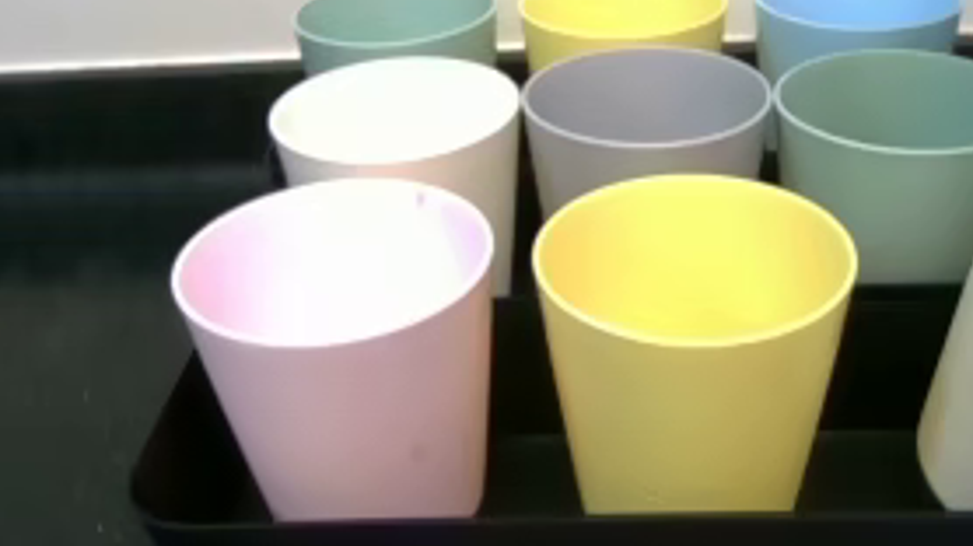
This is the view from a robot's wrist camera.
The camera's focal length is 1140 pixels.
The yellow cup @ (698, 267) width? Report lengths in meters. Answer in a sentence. I'd estimate 0.064m.
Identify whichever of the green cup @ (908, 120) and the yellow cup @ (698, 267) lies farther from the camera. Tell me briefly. The green cup, I'd say.
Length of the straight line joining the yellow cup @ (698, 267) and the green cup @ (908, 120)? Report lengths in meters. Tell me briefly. Around 0.142m, point to point.
